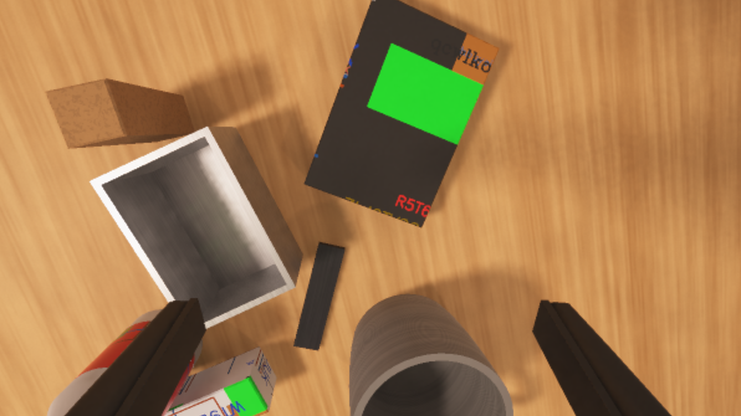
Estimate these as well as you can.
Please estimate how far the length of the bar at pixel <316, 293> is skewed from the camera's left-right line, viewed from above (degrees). 75
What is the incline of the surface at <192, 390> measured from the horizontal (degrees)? 90
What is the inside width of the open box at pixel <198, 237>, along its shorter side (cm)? 5
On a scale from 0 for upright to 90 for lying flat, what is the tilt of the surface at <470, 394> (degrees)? 3
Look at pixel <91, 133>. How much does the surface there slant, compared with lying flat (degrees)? 1
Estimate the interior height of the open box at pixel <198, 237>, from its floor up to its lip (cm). 5
